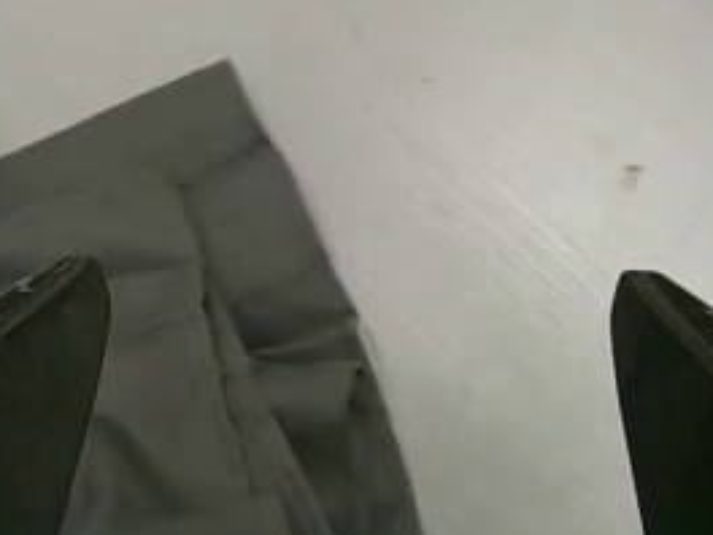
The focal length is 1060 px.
the clothing at column 157, row 460 z distance from camera: 37.7 cm.
distance camera to the surface at column 436, row 39: 42.7 cm.
the surface at column 492, row 314 distance from viewpoint: 40.9 cm.
the surface at column 122, row 460 z distance from camera: 37.6 cm.
the surface at column 395, row 395 depth estimate: 40.8 cm.
the surface at column 90, row 166 camera distance: 42.8 cm.
est. distance the surface at column 395, row 395 to the clothing at column 157, row 460: 9.1 cm.
